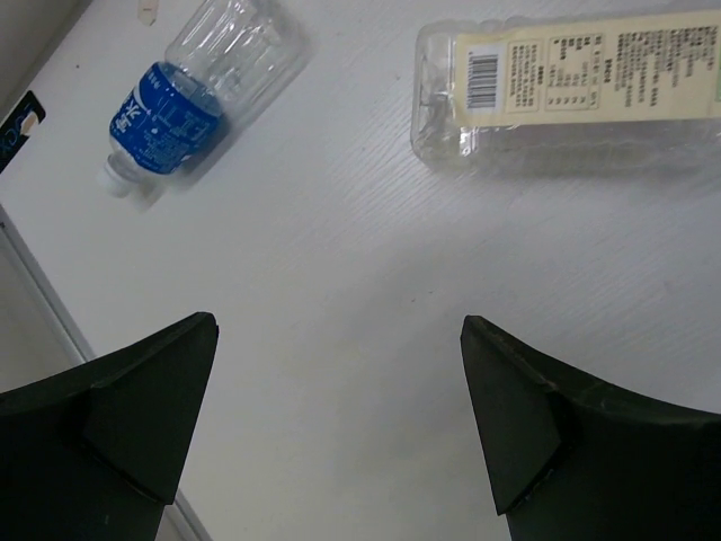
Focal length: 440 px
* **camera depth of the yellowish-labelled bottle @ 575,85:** 22.8 centimetres
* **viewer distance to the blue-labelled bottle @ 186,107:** 32.7 centimetres
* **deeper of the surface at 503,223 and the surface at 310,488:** the surface at 310,488
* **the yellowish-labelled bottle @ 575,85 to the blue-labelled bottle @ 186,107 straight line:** 26.1 centimetres
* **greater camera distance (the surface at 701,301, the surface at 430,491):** the surface at 430,491
